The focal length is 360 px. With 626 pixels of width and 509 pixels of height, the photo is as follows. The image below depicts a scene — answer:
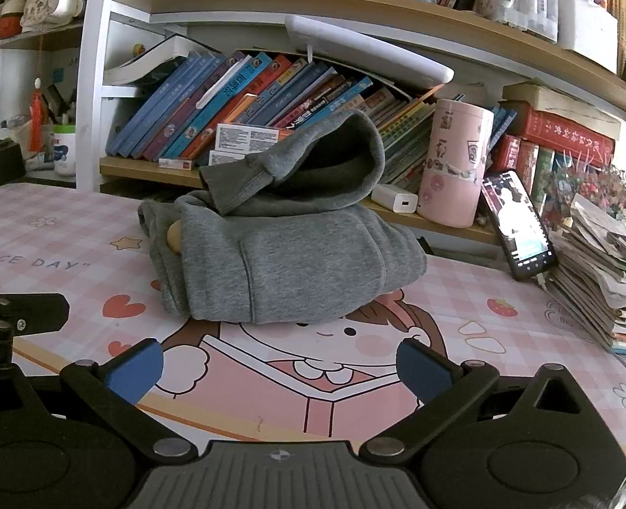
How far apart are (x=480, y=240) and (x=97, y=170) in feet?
1.943

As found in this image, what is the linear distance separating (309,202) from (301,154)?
0.135ft

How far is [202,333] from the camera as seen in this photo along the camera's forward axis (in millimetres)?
240

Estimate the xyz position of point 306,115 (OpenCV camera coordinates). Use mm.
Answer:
(-7, -204, 508)

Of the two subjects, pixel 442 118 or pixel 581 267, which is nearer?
pixel 581 267

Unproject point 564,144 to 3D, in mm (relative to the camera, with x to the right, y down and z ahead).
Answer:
(429, -180, 483)

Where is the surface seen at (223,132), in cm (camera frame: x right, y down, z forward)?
(-12.3, -17.1, 47.6)

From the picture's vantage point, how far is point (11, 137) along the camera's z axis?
0.538 m

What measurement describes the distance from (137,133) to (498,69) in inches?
25.82

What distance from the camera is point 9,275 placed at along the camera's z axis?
0.241 meters

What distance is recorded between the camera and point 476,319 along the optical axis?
0.321 m

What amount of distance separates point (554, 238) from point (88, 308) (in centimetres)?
54.7

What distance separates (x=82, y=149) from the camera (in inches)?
18.69

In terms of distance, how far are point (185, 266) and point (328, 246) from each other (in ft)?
0.328

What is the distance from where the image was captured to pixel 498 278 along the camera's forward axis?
43.1 cm

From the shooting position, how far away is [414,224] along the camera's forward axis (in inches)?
18.92

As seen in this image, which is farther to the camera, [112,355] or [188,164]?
[188,164]

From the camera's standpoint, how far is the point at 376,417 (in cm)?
19.3

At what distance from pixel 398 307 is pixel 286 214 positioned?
0.130m

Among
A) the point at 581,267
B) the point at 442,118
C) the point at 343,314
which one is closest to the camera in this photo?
the point at 343,314

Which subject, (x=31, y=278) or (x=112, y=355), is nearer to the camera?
(x=112, y=355)

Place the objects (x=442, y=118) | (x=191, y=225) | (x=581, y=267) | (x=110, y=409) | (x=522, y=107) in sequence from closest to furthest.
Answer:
(x=110, y=409)
(x=191, y=225)
(x=581, y=267)
(x=442, y=118)
(x=522, y=107)

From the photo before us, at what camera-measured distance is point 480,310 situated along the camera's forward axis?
1.118 ft
